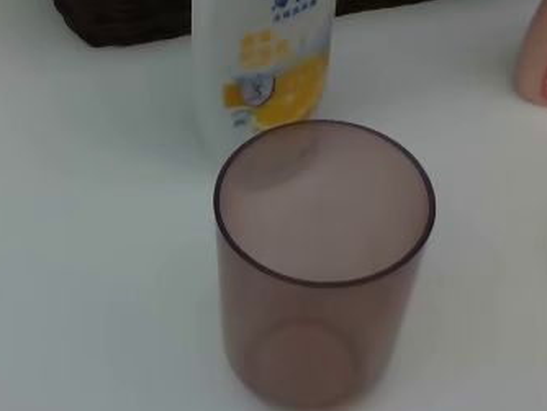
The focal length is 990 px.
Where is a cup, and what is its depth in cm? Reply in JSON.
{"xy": [323, 267], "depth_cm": 36.8}
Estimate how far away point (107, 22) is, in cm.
49.5
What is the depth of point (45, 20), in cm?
53.2
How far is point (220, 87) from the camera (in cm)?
40.3
